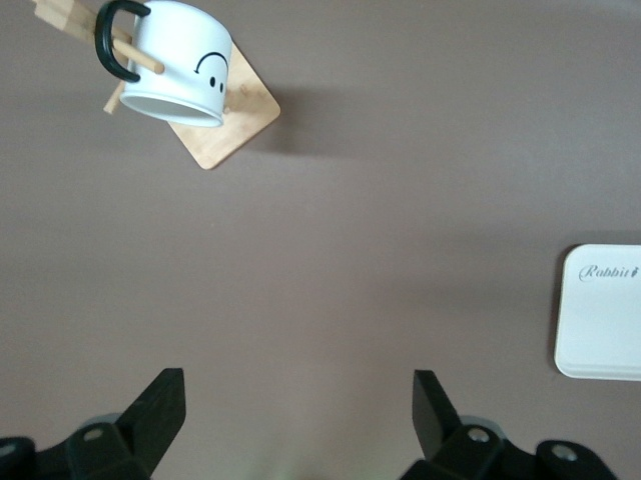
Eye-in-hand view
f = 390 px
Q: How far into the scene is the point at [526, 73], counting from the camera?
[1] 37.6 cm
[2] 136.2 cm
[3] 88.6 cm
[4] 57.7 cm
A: [4]
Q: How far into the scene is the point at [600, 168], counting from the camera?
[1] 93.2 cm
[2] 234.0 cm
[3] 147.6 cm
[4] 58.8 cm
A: [4]
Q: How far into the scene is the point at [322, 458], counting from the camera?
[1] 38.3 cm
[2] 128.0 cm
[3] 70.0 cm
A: [3]
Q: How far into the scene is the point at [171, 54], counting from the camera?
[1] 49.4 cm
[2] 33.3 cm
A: [2]
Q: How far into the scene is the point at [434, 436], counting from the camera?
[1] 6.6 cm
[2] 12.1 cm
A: [2]
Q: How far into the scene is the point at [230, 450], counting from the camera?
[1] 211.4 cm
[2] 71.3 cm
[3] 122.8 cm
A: [2]
